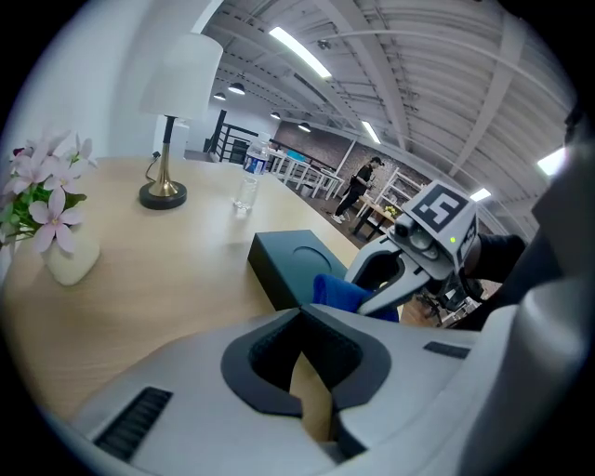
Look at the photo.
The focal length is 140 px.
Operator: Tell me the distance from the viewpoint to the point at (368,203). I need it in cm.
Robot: 254.5 cm
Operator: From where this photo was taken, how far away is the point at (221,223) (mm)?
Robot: 323 mm
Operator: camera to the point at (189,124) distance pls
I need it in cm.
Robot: 275.1 cm
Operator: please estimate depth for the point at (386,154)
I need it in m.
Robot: 3.896 m
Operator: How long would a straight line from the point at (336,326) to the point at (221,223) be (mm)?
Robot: 340 mm
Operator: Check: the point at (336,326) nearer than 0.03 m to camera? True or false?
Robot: False
